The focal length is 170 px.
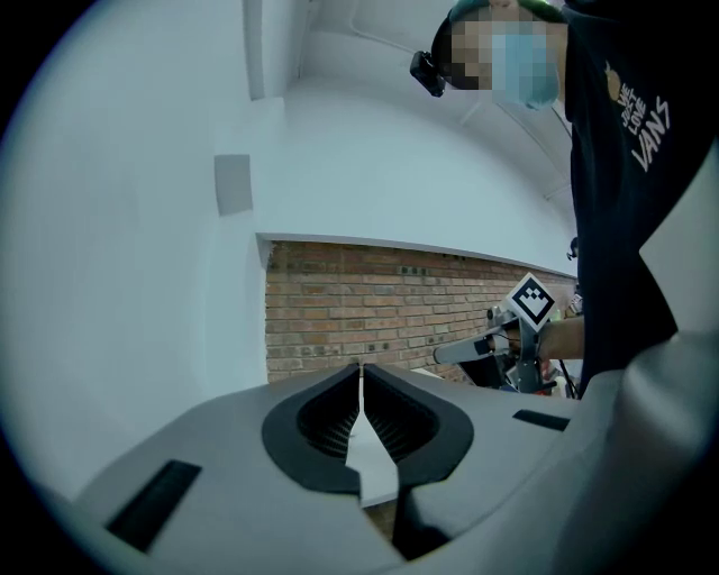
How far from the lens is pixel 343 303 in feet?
2.793

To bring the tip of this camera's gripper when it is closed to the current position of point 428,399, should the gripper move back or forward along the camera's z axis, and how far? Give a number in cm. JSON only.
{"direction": "back", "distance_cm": 5.1}

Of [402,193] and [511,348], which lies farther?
[402,193]

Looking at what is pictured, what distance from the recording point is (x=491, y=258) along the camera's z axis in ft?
3.498

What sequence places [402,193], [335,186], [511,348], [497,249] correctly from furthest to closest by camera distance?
1. [497,249]
2. [402,193]
3. [335,186]
4. [511,348]

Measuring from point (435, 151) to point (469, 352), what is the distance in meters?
1.446

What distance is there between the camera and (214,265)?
52.9cm

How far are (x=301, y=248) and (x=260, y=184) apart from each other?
37.8cm

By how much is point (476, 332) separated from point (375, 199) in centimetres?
111.0

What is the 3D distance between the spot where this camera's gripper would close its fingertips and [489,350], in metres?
0.183

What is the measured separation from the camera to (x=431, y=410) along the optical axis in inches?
2.07

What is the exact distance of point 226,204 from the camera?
1.789 feet

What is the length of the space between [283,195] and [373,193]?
0.442 m

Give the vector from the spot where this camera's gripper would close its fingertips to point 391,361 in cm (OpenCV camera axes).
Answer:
(15.8, 34.3, 75.9)

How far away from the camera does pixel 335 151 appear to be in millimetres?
790

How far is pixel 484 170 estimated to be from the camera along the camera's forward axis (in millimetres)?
1176

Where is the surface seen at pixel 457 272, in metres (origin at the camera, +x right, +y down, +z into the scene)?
(0.672, -0.109, 1.082)

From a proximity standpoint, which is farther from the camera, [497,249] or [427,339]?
[497,249]

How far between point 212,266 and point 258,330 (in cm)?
33.0

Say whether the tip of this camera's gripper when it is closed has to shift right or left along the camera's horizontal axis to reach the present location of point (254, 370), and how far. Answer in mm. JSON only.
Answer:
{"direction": "left", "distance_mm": 447}

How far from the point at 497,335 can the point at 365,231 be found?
0.687 meters

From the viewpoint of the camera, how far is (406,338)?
0.910 m

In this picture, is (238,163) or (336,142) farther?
(336,142)

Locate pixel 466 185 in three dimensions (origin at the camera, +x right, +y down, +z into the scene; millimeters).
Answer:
(792, -767, 1037)

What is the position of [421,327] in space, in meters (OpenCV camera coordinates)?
(0.356, 0.231, 0.946)

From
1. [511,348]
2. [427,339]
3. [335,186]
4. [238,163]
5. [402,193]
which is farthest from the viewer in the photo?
[427,339]

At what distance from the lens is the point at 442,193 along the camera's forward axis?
0.943 meters
